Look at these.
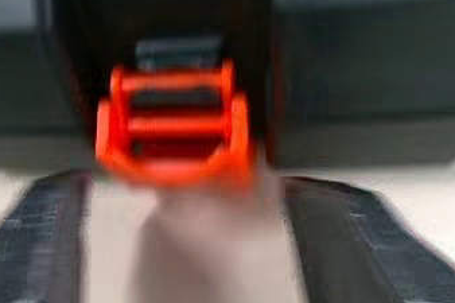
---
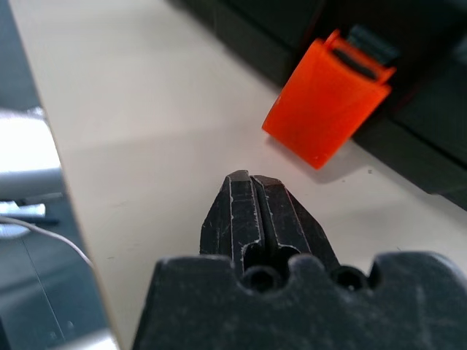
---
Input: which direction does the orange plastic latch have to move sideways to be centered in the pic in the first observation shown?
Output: right
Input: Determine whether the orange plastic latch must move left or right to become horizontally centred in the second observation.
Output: left
